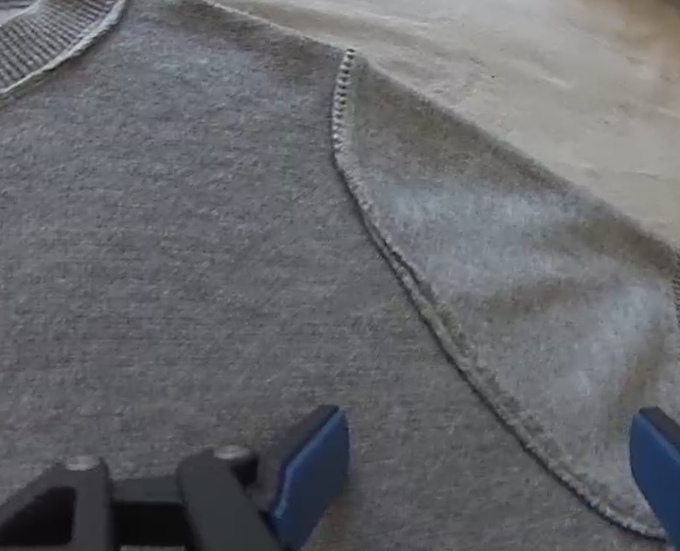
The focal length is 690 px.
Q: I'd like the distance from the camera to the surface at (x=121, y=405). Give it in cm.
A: 14.9
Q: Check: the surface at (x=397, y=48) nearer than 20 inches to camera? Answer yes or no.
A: Yes.
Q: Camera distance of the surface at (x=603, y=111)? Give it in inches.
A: 14.1
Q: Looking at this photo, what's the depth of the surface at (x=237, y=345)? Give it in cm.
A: 17.2
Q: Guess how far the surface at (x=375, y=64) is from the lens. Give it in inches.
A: 11.0
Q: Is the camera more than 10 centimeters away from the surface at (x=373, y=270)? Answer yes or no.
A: Yes.
